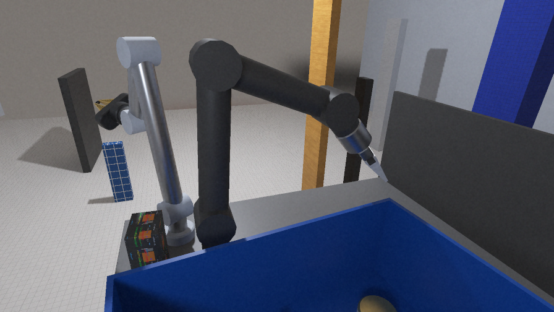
Next, the distance between the spot at pixel (238,265) and the box seen at (146,239). Answer in centimeters.
Answer: 22.8
The spot at pixel (149,79): less than 54cm from camera? Yes or no?
Answer: No
How much distance separates the camera from the spot at pixel (451,220) (centimeters)?
Answer: 95.9
Tell me how far into the scene the box seen at (146,239) sits, measured from the camera. Answer in centimeters.
Answer: 63.7
